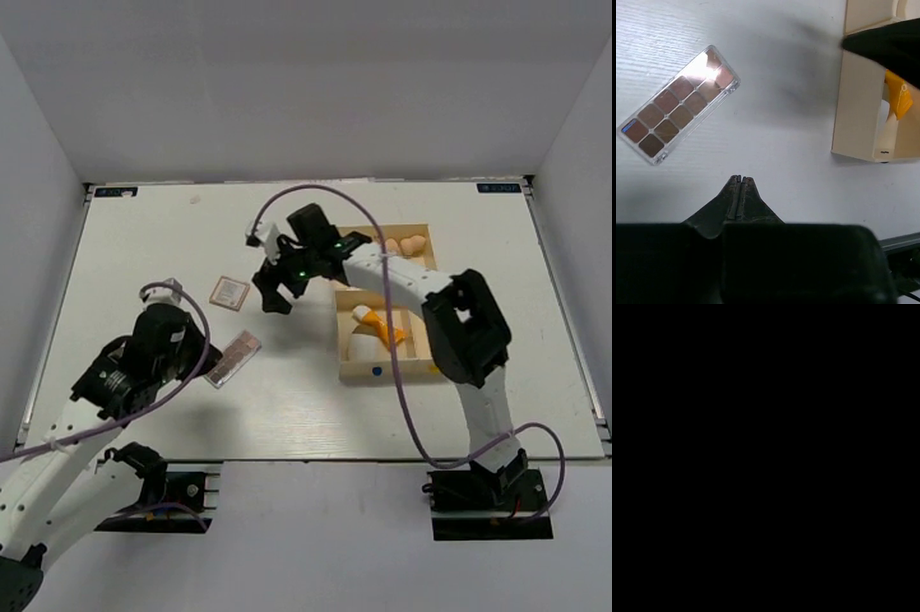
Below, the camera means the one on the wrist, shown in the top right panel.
**Could you tell me the width of the long brown-pink palette near <680, 112>?
A: 29 mm
B: 159 mm
C: 51 mm
D: 90 mm**
C: 51 mm

**I'd like to know the distance between the orange white-capped tube near <897, 100> and the long brown-pink palette near <680, 112>.
A: 148 mm
B: 315 mm**
B: 315 mm

**Along whichever side is longest, how long is the long brown-pink palette near <680, 112>?
A: 71 mm
B: 133 mm**
B: 133 mm

**Camera distance of the orange white-capped tube near <897, 100>?
A: 632 mm
B: 371 mm**
B: 371 mm

